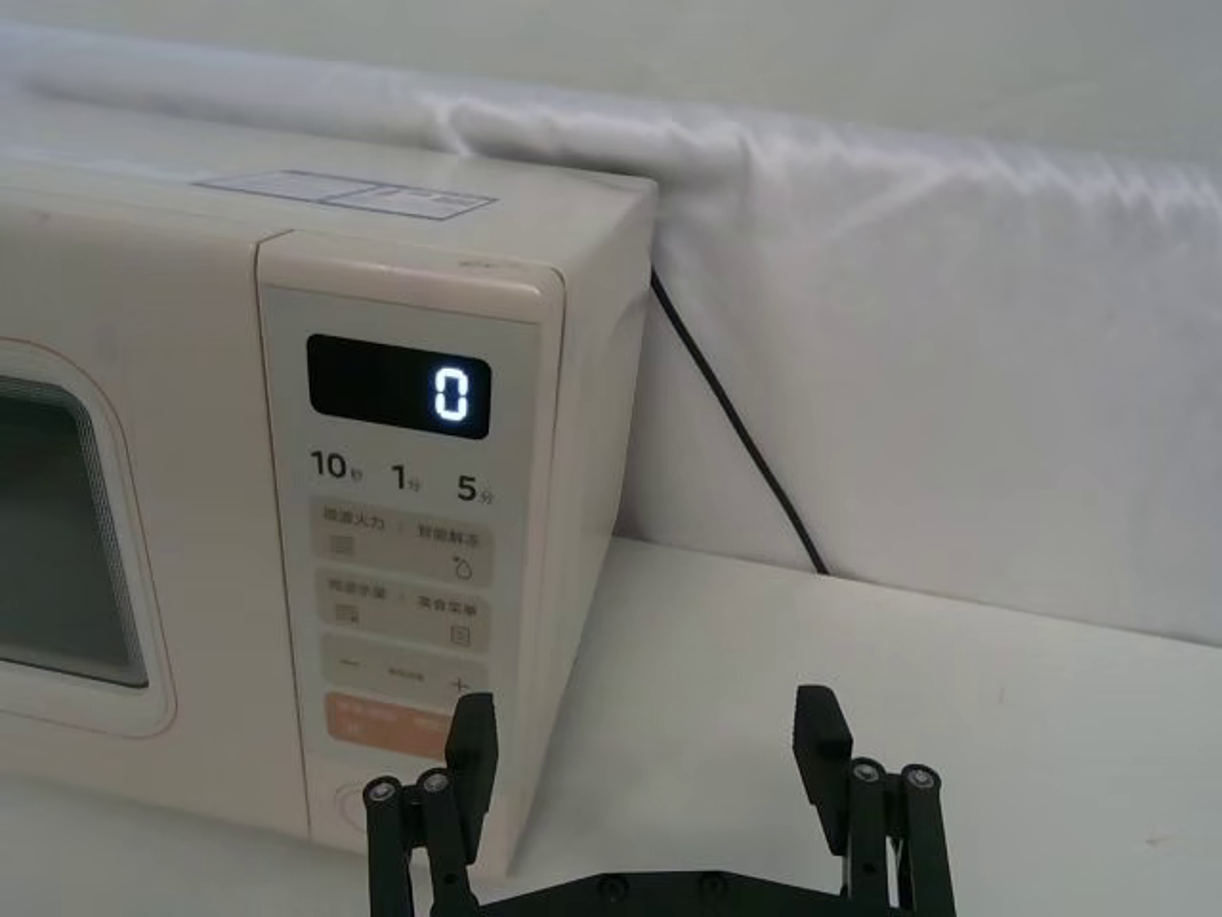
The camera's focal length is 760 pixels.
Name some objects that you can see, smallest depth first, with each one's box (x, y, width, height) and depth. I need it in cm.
white microwave oven: [0, 97, 655, 776], 22.1 cm
white satin cloth: [0, 27, 1222, 617], 46.4 cm

